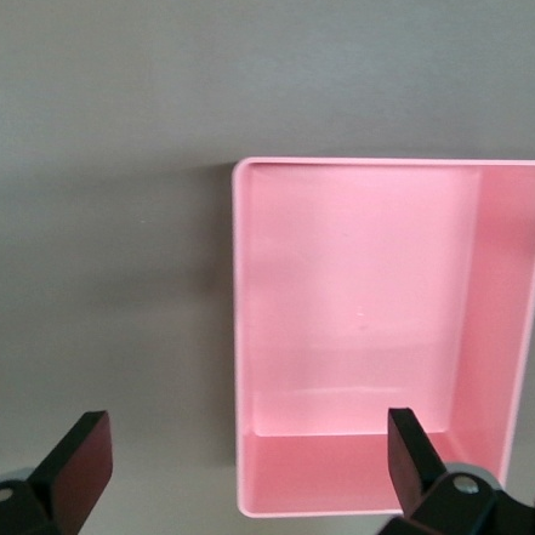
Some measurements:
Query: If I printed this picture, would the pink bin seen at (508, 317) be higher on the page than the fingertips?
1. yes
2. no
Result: 1
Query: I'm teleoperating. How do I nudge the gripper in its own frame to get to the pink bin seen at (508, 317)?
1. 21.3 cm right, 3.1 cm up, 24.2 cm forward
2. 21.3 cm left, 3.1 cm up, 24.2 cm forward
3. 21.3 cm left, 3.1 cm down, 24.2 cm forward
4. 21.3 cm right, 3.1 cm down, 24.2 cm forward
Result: 4
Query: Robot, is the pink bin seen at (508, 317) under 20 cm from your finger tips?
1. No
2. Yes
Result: 1
